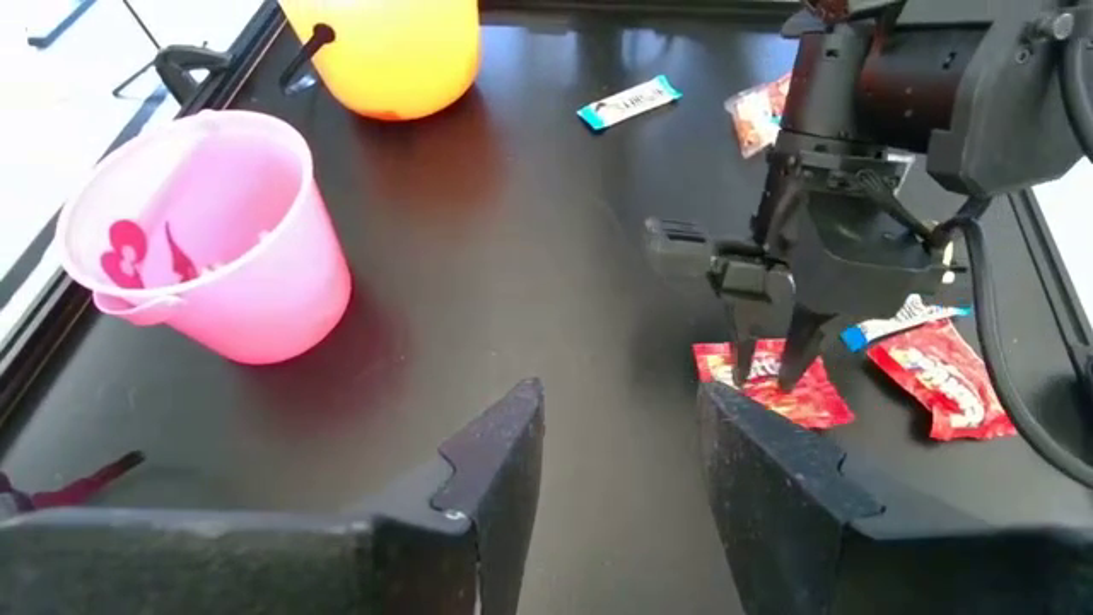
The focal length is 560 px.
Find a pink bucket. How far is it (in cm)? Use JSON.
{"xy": [198, 246], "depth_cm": 40.6}
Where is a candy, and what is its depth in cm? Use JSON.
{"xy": [813, 407], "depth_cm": 35.4}
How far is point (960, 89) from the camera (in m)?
0.202
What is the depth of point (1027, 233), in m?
0.422
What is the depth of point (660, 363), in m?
0.379
